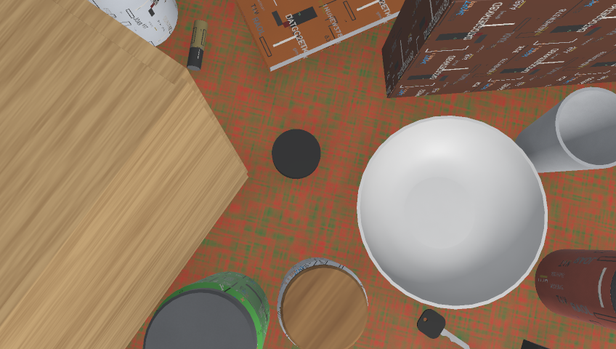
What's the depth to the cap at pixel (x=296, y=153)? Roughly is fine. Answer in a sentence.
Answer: From the viewpoint of this photo, the cap at pixel (x=296, y=153) is 47 cm away.
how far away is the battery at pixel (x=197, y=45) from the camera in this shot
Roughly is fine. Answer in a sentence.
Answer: In camera coordinates, the battery at pixel (x=197, y=45) has a depth of 49 cm.
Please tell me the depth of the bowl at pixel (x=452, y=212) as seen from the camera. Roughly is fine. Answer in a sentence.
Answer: The camera sees the bowl at pixel (x=452, y=212) at a depth of 48 cm.
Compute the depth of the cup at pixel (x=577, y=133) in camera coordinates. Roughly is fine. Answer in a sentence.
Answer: The distance from the camera to the cup at pixel (x=577, y=133) is 47 cm.
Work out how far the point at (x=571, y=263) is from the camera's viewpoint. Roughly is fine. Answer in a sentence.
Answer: The camera is separated from the point at (x=571, y=263) by 43 cm.
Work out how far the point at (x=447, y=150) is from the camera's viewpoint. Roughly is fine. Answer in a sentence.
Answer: The camera depth at the point at (x=447, y=150) is 48 cm.
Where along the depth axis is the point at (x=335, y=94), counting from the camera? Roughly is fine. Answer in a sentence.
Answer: By my estimate, the point at (x=335, y=94) is 50 cm from the camera.
